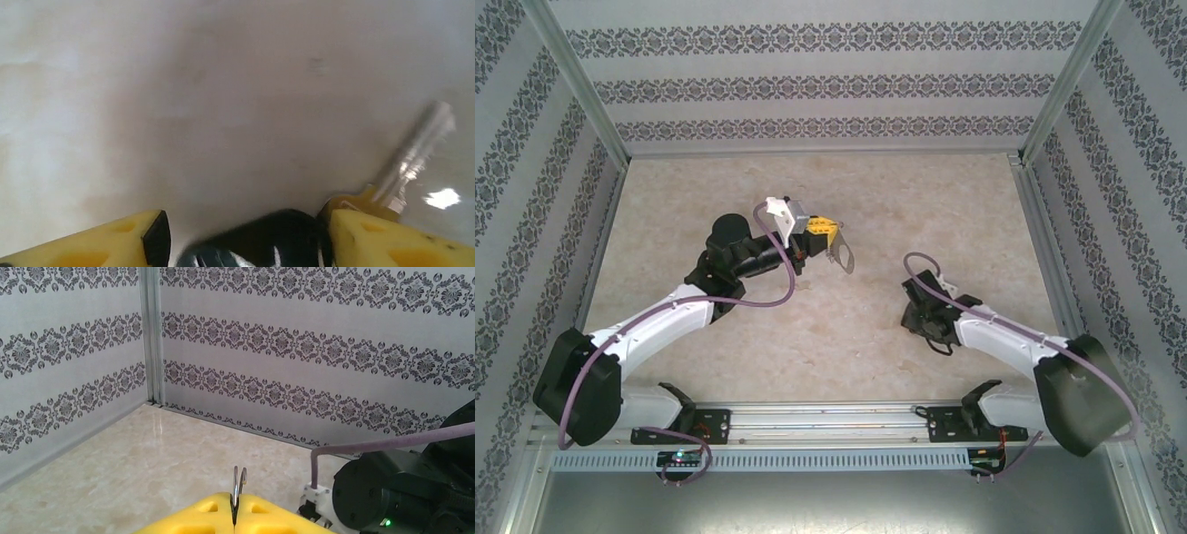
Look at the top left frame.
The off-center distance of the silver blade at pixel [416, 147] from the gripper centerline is 0.043 m to the right.
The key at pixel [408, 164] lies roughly 0.045 m from the fingertips.
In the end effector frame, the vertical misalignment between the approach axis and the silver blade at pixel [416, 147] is 0.021 m up.
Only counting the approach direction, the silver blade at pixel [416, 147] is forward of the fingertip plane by 0.006 m.
